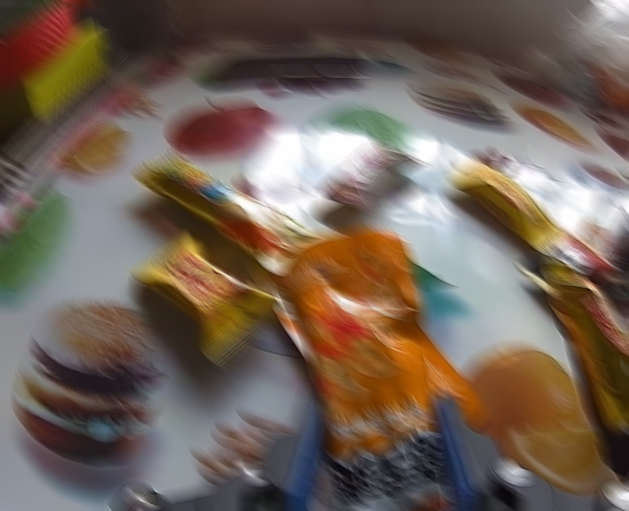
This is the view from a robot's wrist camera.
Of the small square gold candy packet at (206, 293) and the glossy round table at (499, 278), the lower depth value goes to the small square gold candy packet.
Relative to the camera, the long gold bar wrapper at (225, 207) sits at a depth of 7.5 inches.
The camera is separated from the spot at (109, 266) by 7.7 inches.
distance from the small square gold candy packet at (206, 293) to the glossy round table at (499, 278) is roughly 5.8 inches
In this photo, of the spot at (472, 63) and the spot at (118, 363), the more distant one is the spot at (472, 63).
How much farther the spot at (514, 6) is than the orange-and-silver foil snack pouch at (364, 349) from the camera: 12.3 inches.
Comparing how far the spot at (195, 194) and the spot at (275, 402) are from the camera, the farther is the spot at (195, 194).
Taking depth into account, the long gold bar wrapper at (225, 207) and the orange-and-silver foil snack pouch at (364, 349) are 4.5 inches apart.
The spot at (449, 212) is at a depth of 8.5 inches.
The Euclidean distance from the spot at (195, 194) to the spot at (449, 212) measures 5.9 inches.
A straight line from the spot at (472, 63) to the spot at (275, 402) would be 19.1 inches long.
